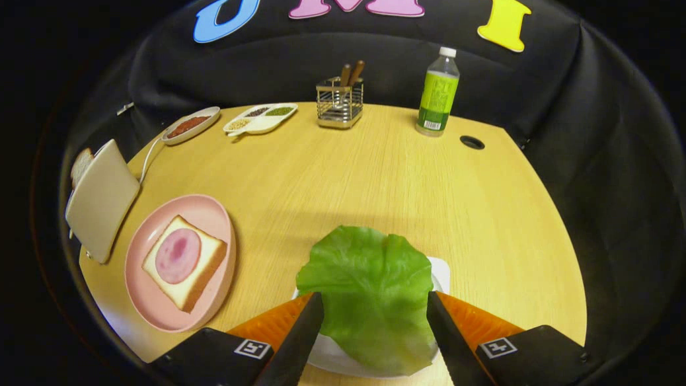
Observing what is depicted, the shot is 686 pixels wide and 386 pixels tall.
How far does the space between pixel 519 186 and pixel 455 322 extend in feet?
1.123

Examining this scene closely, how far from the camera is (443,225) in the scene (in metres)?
0.241

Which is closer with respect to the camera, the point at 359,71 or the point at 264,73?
the point at 359,71

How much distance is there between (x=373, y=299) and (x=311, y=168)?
0.244 metres

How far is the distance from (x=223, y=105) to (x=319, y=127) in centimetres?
50.9

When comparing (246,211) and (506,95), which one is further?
(506,95)

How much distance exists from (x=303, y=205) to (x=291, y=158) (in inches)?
4.85

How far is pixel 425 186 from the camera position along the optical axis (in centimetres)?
29.4

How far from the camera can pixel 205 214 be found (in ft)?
0.823

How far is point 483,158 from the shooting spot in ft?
1.153

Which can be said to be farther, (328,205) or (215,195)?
(215,195)

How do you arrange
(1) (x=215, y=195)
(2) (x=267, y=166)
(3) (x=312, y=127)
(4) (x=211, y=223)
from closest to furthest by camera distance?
1. (4) (x=211, y=223)
2. (1) (x=215, y=195)
3. (2) (x=267, y=166)
4. (3) (x=312, y=127)

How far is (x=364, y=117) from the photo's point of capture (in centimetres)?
46.9

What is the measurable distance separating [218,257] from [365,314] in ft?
0.559

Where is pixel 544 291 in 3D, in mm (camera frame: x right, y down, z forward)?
(244, 136, 150)

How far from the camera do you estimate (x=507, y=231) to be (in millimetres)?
226

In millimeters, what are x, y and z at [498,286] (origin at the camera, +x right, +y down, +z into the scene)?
(168, 117, 172)

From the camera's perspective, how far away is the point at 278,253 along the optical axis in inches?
8.81

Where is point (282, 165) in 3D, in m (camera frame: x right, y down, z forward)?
(-0.099, -0.052, 0.341)

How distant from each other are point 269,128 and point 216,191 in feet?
0.650

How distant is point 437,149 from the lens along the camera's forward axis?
367 millimetres

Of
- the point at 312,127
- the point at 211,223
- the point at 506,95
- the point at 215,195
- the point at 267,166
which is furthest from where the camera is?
the point at 506,95

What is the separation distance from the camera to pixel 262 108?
530 millimetres
